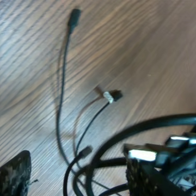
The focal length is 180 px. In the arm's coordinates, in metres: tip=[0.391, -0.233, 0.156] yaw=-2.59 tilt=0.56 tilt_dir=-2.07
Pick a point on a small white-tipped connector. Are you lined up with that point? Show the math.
Small white-tipped connector: pixel (109, 97)
Going straight down, the gripper lands at: (21, 102)
Gap right in the picture ≈ 0.144 m
Gap up in the picture ≈ -0.003 m
Picture right, in the arm's axes = (cos(yaw), sin(yaw)) = (cos(-2.59), sin(-2.59)) = (-0.852, -0.524)
Picture up, in the arm's axes = (-sin(yaw), cos(yaw)) = (0.524, -0.852)
Move = gap right · picture right + gap up · picture up = 0.144 · (-0.852, -0.524) + (-0.003) · (0.524, -0.852) = (-0.124, -0.073) m
New position = tip + move = (0.391, -0.233) + (-0.124, -0.073) = (0.267, -0.306) m
Length of the move = √((-0.124)² + (-0.073)²) = 0.144 m
Lined up (within 0.02 m)? 0.144 ≥ 0.02, so no
